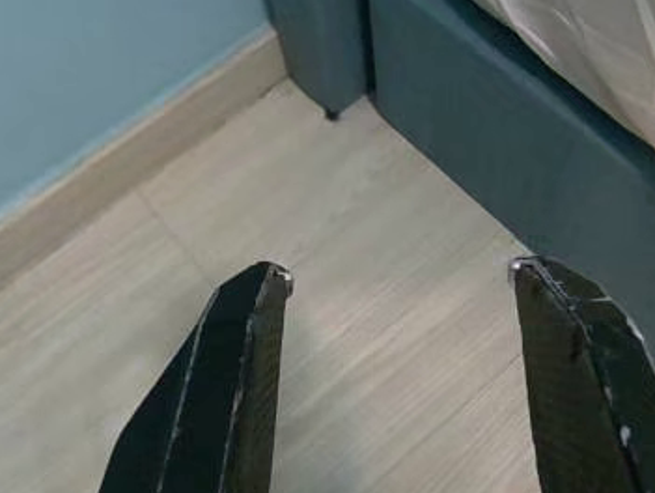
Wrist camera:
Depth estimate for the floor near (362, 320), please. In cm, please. 68.3 centimetres.
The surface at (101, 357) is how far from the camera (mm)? 705 millimetres.
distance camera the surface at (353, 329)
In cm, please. 68.1 centimetres.
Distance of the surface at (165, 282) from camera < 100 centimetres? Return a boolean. True
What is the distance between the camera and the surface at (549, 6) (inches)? 17.4 inches.
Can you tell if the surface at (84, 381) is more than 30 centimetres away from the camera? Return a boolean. True
